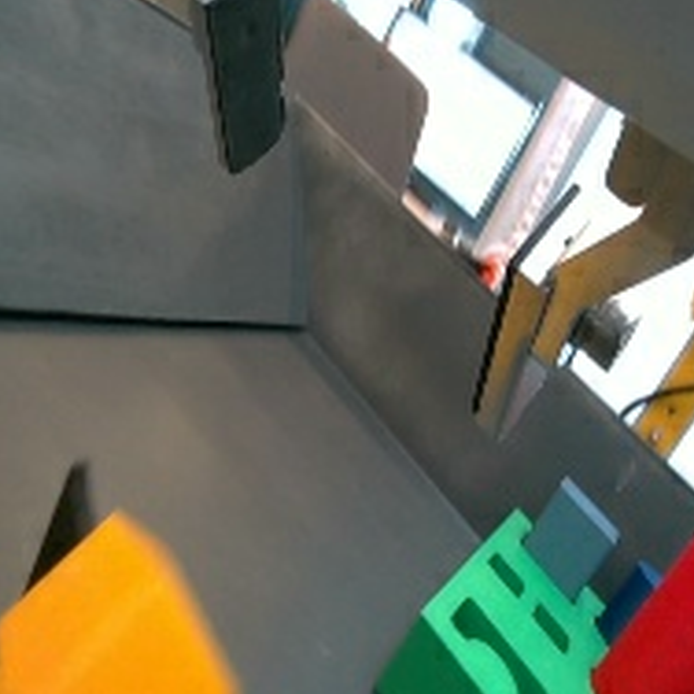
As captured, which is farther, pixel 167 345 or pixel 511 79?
pixel 511 79

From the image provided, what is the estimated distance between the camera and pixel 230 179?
55.5 centimetres

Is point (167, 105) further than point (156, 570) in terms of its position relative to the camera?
Yes

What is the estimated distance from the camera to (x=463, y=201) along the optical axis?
8.338 ft

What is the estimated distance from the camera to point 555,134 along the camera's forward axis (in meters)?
2.40

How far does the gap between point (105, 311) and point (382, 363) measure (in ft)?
0.95

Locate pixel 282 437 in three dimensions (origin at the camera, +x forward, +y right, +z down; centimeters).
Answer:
(45.6, -5.1, 5.4)

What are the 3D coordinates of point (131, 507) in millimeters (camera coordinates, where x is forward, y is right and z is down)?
(310, -118, 66)

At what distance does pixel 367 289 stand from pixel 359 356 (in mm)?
54

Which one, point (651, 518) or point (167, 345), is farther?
point (651, 518)

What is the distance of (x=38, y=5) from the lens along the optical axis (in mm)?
390

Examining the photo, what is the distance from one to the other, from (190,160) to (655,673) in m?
0.45

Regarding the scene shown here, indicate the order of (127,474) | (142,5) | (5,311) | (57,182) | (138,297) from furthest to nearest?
(142,5), (138,297), (57,182), (5,311), (127,474)

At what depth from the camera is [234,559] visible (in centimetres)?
33.2

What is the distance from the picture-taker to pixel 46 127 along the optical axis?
38.4 cm

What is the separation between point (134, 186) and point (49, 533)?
0.29m

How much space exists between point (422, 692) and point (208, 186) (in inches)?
14.55

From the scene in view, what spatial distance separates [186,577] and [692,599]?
0.29 metres

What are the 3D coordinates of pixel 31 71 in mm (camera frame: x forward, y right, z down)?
(380, -210, -137)

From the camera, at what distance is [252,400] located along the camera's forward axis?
1.533ft

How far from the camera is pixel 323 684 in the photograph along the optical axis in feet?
1.01

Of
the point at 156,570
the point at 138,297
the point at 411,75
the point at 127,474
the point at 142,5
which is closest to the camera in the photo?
the point at 156,570

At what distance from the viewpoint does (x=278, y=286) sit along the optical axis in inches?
23.67
